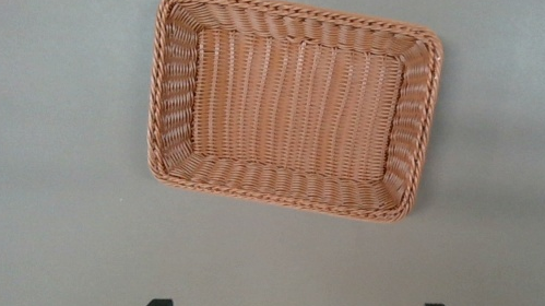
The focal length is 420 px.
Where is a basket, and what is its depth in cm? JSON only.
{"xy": [286, 104], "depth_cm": 57.4}
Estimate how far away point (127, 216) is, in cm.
61.9
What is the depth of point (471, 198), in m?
0.60
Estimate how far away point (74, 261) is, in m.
0.64
